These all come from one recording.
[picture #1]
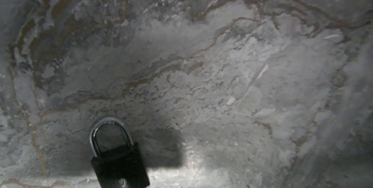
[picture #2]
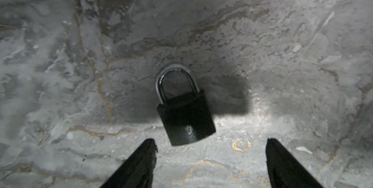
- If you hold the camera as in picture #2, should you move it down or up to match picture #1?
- Up.
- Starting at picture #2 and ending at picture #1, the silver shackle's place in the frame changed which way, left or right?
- Left.
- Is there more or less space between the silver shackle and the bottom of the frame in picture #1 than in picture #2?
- Less.
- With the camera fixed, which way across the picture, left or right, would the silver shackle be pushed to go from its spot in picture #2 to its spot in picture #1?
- Left.
